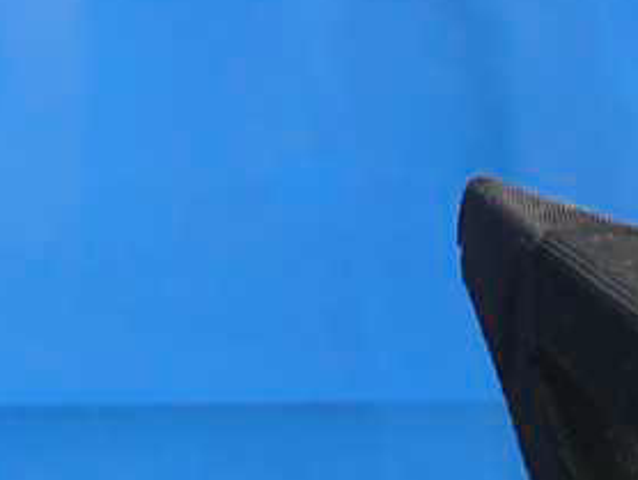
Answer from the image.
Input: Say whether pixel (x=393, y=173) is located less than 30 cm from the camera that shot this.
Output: no
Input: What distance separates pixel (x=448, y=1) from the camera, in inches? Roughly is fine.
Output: Estimated at 23 in.
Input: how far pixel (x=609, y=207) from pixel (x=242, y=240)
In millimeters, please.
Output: About 129 mm apart.
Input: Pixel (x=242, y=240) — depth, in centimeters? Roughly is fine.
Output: That's 49 cm.
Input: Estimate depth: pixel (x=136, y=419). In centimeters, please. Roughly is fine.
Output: Pixel (x=136, y=419) sits about 45 cm away.
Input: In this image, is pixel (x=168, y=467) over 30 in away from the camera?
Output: no
